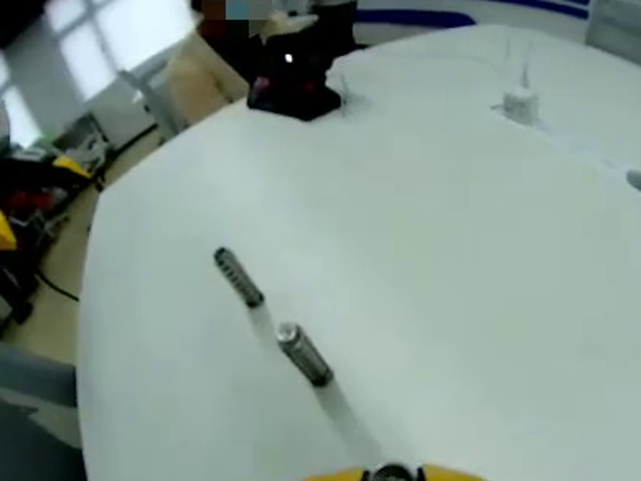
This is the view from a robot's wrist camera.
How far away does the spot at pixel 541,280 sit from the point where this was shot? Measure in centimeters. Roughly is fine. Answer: Depth: 20 centimeters.
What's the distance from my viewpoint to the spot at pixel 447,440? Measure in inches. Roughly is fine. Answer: Estimated at 6 inches.
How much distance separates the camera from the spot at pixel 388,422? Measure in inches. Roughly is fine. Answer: It's 7 inches away.
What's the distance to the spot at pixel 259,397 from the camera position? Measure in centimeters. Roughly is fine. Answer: The depth is 21 centimeters.
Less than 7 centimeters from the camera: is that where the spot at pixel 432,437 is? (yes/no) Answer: no
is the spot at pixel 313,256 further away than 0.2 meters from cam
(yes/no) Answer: yes
